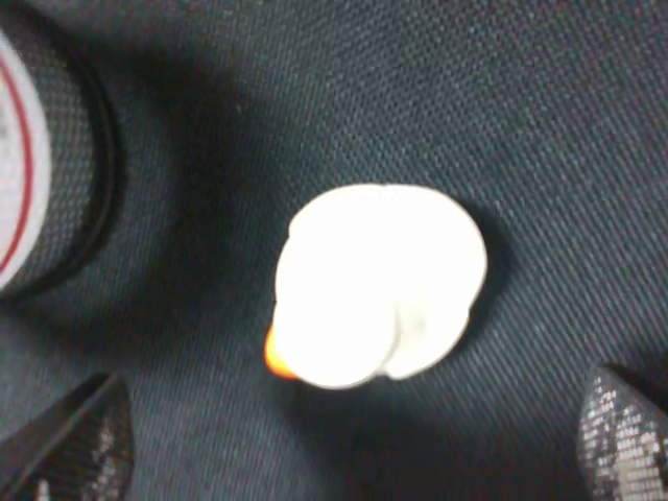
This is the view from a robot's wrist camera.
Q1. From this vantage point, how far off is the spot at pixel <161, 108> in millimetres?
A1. 160

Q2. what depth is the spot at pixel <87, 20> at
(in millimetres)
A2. 157

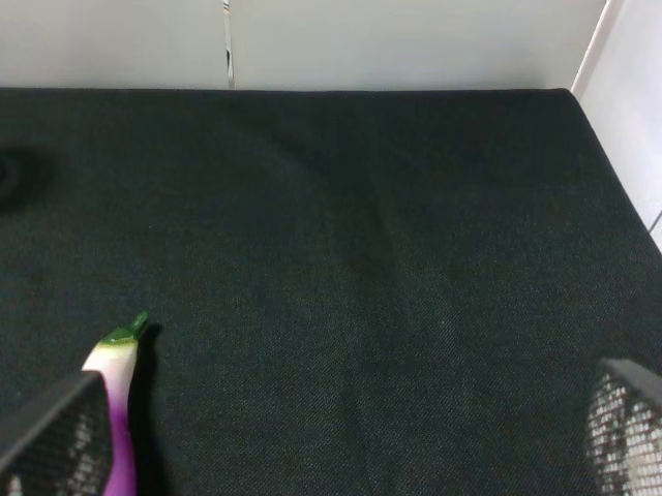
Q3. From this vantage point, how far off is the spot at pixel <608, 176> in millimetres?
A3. 592

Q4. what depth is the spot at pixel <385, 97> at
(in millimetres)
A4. 654

